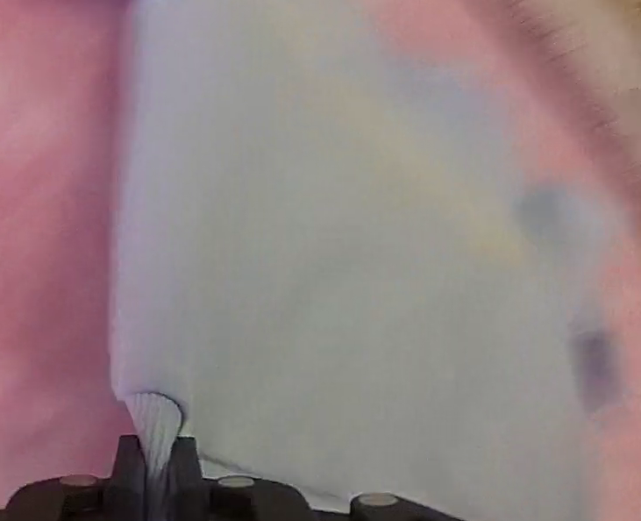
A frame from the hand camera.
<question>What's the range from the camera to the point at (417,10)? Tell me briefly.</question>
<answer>I'd say 59.2 centimeters.</answer>
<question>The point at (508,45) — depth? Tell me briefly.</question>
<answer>80.0 centimeters, roughly.</answer>
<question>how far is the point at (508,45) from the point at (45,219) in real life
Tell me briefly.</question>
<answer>About 73.1 centimeters.</answer>
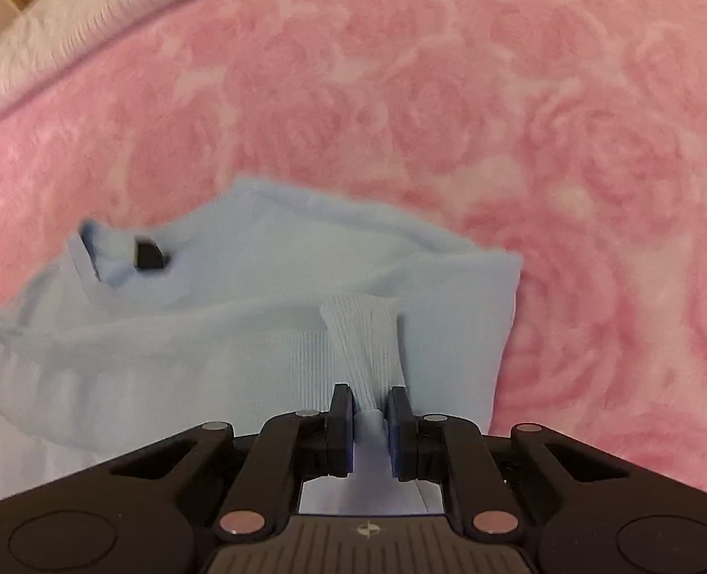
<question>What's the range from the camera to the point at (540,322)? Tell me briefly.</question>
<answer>I'd say 19.3 centimeters.</answer>
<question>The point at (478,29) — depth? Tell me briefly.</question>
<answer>30.2 centimeters, roughly.</answer>
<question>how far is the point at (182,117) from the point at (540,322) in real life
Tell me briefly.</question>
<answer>About 37.1 centimeters.</answer>
